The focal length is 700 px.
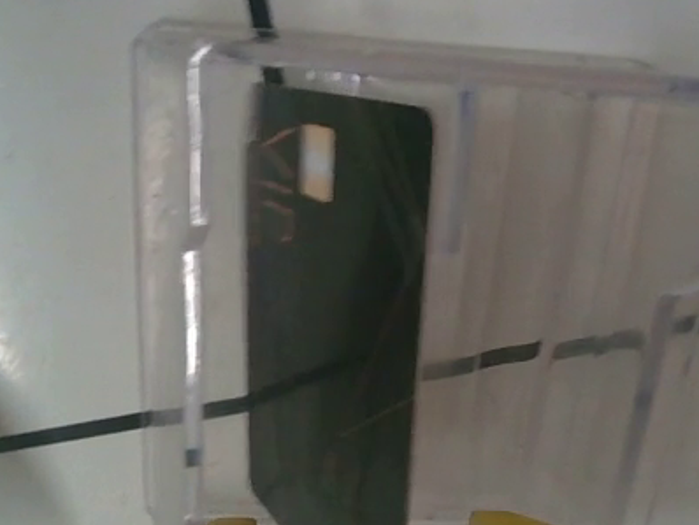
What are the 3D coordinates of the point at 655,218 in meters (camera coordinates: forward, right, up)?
(0.142, 0.063, 0.009)

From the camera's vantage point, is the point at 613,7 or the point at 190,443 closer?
the point at 613,7

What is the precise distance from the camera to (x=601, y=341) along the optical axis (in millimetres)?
149

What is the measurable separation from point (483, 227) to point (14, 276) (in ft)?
0.313

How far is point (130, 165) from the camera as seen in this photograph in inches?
5.29

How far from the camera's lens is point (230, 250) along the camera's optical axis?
140 millimetres

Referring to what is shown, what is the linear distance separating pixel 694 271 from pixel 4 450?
6.08 inches

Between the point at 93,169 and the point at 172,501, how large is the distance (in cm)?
7.7

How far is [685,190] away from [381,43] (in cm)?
6.8

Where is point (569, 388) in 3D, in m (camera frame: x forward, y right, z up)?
(0.153, 0.049, -0.028)

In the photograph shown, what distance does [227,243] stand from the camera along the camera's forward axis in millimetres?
140

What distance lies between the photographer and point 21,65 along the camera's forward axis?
128 mm

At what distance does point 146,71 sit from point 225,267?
40 millimetres

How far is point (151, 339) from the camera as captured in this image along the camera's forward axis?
0.145 m

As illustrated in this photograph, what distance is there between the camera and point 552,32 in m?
0.131

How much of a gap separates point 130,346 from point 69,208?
0.102ft

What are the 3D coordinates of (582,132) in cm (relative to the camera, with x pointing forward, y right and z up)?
(13.6, 4.5, 2.5)

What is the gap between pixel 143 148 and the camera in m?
0.134

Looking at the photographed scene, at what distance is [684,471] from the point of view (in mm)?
161

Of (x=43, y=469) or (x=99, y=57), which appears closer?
(x=99, y=57)

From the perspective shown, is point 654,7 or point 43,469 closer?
point 654,7
